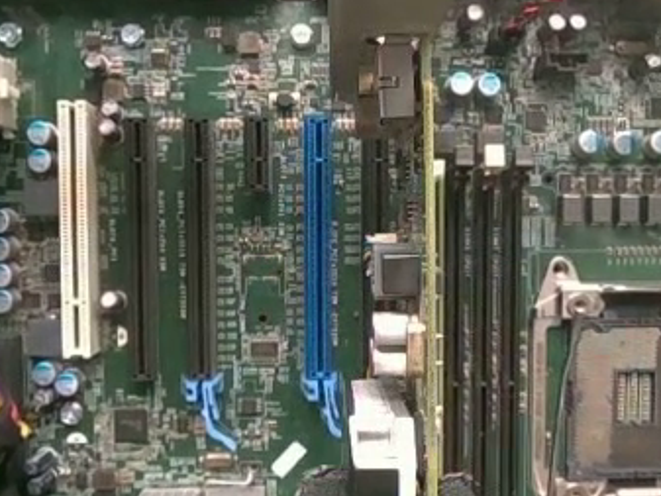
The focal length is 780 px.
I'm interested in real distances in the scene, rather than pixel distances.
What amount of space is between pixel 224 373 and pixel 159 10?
5.07 inches

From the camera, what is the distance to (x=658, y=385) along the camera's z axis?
27.9 cm

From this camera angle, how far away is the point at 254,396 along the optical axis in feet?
0.901

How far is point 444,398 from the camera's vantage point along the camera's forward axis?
273mm

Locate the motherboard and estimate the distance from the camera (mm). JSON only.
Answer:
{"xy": [248, 281], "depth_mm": 274}

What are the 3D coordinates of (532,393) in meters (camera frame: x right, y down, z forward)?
(0.073, 0.053, 0.278)

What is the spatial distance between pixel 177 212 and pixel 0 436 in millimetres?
95

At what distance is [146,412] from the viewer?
0.273 meters

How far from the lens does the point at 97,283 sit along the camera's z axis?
0.267 m

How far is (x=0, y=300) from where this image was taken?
0.860 feet

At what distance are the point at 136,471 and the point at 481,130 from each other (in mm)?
172

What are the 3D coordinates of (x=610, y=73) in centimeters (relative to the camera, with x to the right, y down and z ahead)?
(10.1, -6.3, 27.7)

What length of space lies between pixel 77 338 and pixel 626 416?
0.649 feet

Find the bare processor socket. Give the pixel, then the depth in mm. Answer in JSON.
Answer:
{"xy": [632, 389], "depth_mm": 280}

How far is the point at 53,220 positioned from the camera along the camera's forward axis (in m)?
0.269

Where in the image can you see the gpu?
(397, 438)

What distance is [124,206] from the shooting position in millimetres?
270
